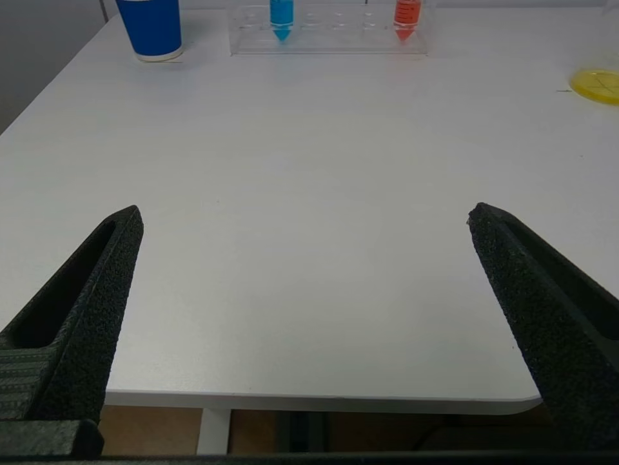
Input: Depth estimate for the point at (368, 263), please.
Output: Roughly 277 millimeters
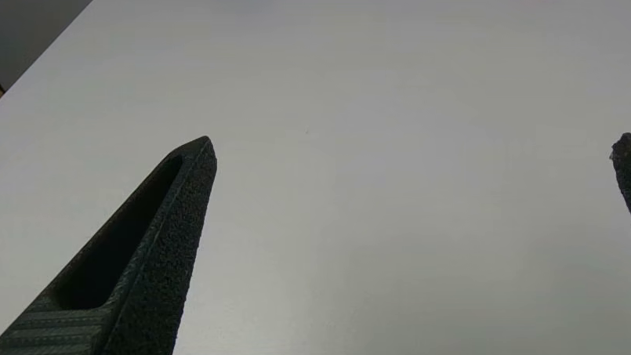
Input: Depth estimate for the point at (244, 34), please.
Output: Roughly 416 millimeters
